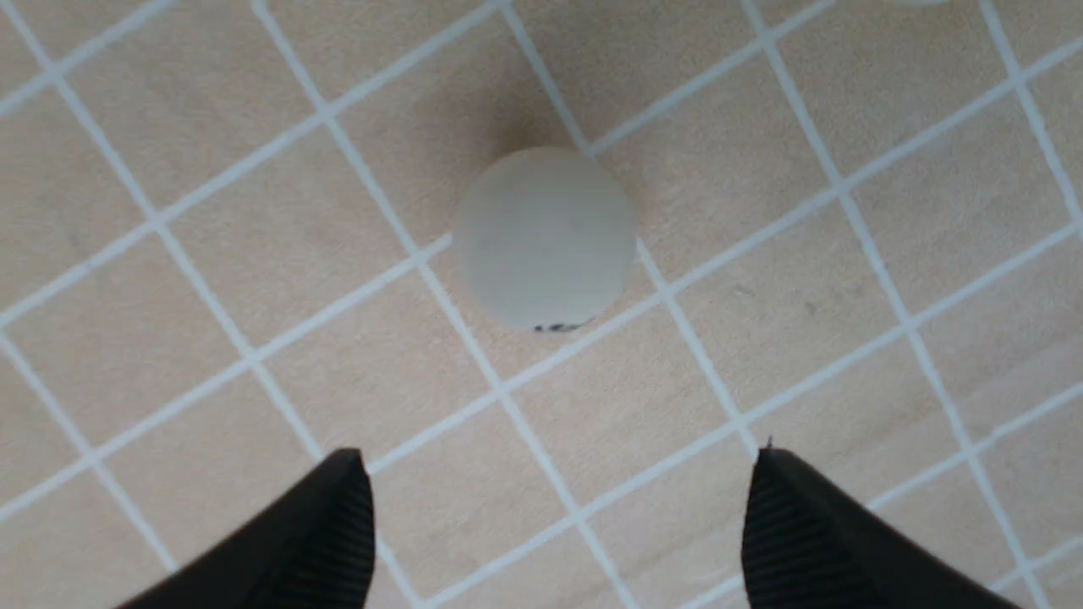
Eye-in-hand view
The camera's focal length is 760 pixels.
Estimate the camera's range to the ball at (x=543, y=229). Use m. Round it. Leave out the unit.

0.15

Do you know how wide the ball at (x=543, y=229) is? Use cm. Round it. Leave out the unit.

4

